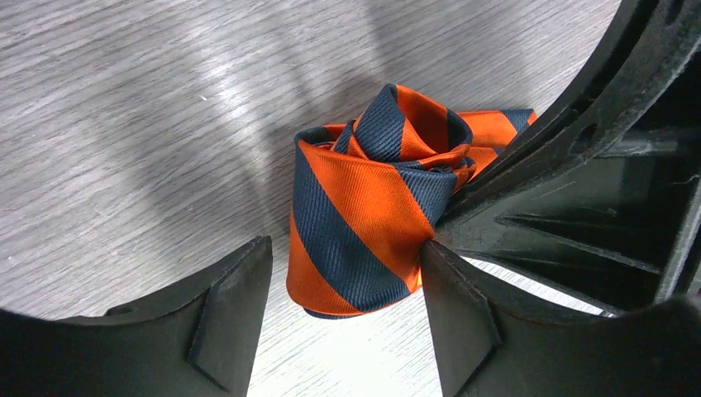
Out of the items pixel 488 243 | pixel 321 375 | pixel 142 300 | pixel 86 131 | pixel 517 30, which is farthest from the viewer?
pixel 321 375

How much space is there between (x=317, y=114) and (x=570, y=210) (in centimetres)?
9.9

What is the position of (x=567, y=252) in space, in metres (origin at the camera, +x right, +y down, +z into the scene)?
(0.076, 0.018, 0.124)

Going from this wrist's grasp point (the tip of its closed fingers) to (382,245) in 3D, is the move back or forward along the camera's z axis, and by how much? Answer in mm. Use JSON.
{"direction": "back", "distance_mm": 24}

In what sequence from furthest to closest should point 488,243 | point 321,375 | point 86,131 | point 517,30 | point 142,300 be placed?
point 321,375 → point 517,30 → point 488,243 → point 86,131 → point 142,300

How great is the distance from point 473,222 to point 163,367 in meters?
0.108

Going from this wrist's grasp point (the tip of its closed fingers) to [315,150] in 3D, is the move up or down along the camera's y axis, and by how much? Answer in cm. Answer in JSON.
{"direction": "up", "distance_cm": 3.4}

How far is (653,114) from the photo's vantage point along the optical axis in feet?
0.260

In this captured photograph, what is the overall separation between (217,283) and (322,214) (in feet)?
0.140

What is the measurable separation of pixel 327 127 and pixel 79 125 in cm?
8.5

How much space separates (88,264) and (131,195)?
30 mm

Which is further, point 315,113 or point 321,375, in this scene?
point 321,375

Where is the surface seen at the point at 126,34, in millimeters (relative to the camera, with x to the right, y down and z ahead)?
(-72, -53, 113)

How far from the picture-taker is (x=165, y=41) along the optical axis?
4.66 inches

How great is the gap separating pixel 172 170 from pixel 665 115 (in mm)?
146

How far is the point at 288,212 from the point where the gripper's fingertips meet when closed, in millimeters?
29

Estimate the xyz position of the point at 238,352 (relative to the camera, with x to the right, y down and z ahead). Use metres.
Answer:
(-0.033, 0.045, 0.105)

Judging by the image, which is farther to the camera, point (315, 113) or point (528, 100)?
point (528, 100)

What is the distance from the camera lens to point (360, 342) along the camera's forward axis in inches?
7.93

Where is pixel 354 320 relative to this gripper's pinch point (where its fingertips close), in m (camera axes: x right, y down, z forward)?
(0.005, 0.047, 0.045)

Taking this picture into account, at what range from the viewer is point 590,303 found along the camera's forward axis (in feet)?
0.400

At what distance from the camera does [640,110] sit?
7.5cm

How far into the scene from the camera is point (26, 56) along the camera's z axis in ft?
0.345

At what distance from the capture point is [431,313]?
12.6 cm

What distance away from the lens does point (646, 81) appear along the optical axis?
7.2 cm

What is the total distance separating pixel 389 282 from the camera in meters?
0.130

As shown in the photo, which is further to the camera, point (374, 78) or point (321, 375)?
point (321, 375)
